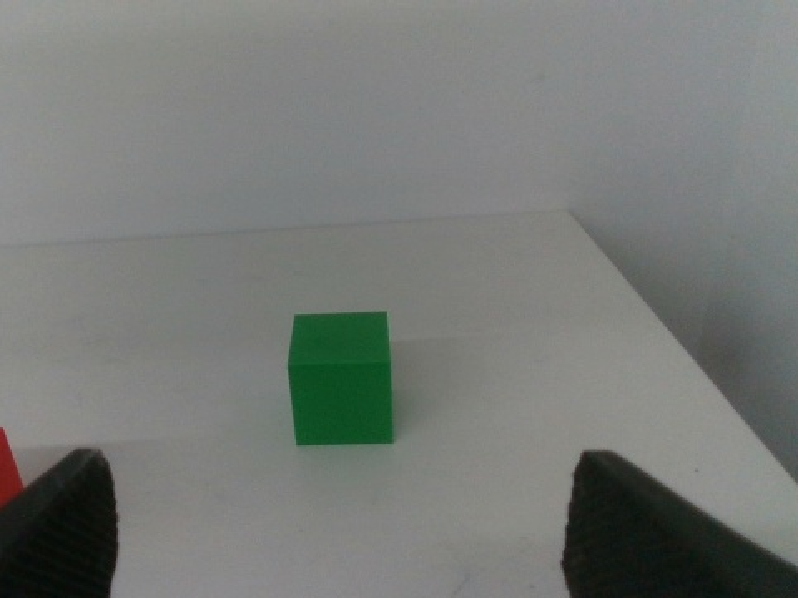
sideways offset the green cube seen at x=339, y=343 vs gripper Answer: Roughly 12 millimeters to the right for the green cube seen at x=339, y=343.
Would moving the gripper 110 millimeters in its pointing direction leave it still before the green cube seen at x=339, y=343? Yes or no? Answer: yes
